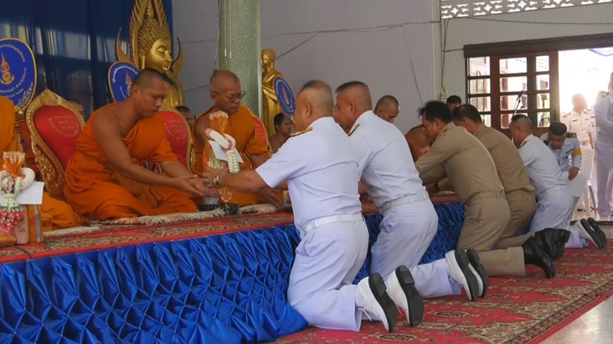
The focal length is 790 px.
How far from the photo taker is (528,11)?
9607 millimetres

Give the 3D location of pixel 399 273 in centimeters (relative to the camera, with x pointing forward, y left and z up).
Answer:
(342, -40, -44)

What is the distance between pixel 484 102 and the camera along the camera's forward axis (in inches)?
398

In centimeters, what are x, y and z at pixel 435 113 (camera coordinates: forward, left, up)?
(530, -87, 40)

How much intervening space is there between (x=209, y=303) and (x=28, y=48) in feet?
11.8

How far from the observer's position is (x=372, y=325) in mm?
3583

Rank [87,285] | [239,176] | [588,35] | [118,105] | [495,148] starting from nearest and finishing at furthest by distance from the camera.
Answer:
[87,285]
[239,176]
[118,105]
[495,148]
[588,35]

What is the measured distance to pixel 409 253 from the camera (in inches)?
170

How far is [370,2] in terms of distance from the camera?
34.2 ft

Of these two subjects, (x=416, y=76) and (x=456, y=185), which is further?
(x=416, y=76)

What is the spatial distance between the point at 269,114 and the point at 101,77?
7.28ft

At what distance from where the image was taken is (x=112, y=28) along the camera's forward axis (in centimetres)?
1005

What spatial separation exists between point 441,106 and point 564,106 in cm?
820

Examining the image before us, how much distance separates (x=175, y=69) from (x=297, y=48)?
5.96 ft

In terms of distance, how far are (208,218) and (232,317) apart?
0.92m

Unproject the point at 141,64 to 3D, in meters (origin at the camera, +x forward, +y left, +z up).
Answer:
(9.88, 2.07, 1.36)

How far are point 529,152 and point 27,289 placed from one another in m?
4.65

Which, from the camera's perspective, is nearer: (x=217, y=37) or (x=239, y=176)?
(x=239, y=176)

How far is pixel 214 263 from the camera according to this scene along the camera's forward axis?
3.38 metres

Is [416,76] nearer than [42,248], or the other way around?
[42,248]

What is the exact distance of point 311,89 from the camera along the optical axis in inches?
145

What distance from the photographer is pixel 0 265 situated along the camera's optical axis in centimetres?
257

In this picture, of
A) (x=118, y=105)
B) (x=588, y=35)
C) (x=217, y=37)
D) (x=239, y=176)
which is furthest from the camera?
(x=217, y=37)
